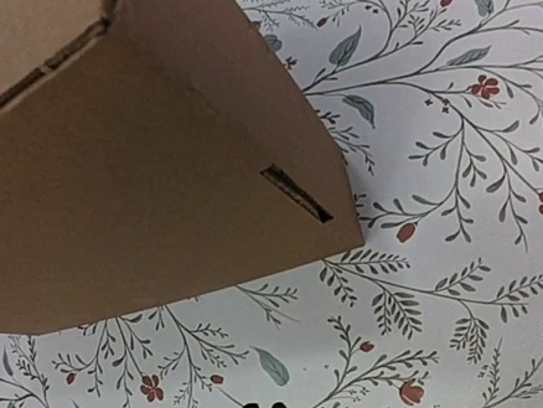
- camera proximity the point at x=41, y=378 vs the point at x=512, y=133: The point at x=512, y=133.
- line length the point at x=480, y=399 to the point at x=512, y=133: 0.135 m.
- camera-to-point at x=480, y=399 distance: 0.168 m.
